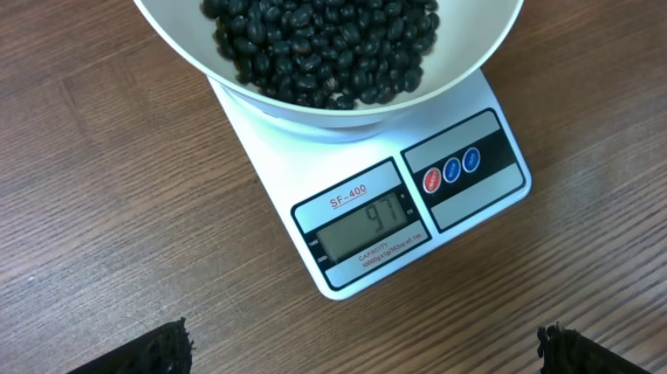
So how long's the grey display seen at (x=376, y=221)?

5.1 cm

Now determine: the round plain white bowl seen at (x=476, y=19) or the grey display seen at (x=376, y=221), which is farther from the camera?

the grey display

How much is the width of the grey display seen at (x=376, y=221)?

2.1 cm

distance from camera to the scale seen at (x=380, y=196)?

22.5 cm

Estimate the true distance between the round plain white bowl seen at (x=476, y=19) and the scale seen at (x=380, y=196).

10.5 cm

